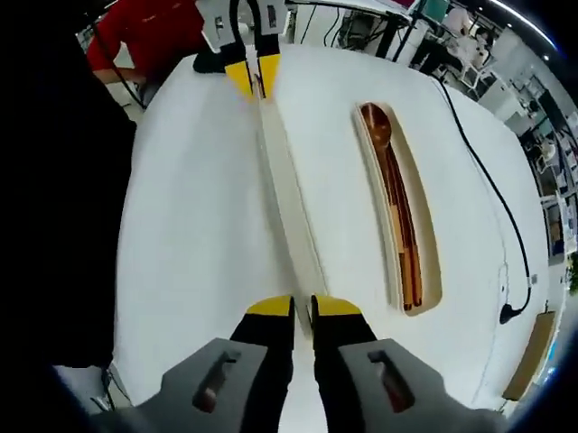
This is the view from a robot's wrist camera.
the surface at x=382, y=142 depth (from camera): 18.7 centimeters
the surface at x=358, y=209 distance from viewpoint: 17.4 centimeters
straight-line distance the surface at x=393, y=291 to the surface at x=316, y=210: 10.4 centimeters
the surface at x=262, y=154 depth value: 18.6 centimeters
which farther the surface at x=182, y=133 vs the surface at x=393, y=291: the surface at x=182, y=133
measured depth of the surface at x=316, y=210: 17.1 centimeters
